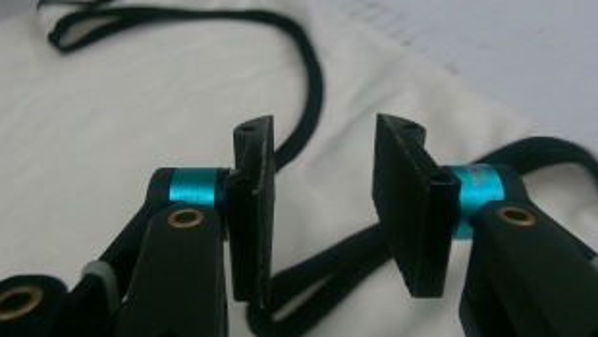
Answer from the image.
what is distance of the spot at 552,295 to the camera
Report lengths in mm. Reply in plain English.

The spot at 552,295 appears at a camera distance of 56 millimetres.

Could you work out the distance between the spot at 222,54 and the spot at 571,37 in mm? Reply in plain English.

The segment joining the spot at 222,54 and the spot at 571,37 has a length of 197 millimetres.

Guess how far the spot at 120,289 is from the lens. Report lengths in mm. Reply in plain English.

The camera is separated from the spot at 120,289 by 69 millimetres.

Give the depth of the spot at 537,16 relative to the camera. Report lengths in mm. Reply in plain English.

The camera depth at the spot at 537,16 is 251 millimetres.

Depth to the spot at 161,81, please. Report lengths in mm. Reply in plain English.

From the viewpoint of this photo, the spot at 161,81 is 225 millimetres away.

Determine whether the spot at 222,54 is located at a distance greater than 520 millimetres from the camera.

No.

